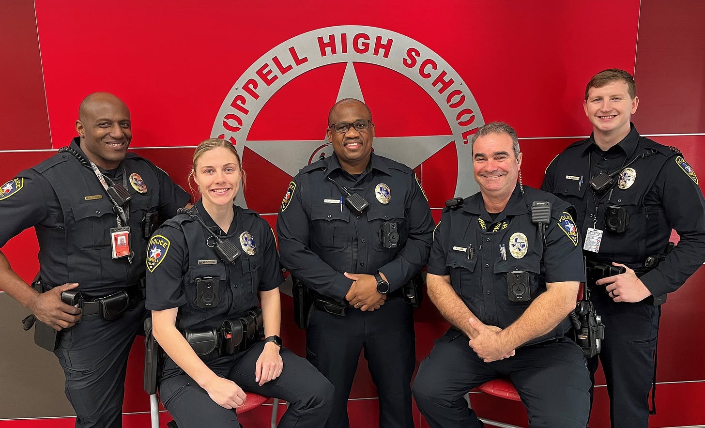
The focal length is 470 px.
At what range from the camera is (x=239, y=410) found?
7.06 feet

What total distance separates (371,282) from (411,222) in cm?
42

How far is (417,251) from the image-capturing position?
253cm

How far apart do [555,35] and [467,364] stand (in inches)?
80.5

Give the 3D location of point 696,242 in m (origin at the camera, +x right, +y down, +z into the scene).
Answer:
(1.73, 0.14, 2.36)

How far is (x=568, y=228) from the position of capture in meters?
2.22

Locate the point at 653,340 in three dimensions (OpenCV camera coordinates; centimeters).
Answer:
(158, 67, 246)

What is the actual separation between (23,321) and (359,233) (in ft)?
5.78

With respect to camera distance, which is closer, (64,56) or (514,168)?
(514,168)

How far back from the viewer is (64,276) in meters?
2.34

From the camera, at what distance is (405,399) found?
101 inches

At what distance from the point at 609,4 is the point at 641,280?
1692 millimetres

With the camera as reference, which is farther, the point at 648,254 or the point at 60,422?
the point at 60,422

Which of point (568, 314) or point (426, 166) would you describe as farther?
point (426, 166)

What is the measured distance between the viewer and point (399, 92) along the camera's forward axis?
9.42ft

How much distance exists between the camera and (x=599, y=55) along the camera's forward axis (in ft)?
9.55

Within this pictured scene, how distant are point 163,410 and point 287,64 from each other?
90.9 inches

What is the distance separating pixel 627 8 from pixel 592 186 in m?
1.23

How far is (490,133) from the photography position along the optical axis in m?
2.28

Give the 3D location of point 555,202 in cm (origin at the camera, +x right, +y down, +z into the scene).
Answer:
(100, -6, 232)

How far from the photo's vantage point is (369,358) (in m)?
2.58
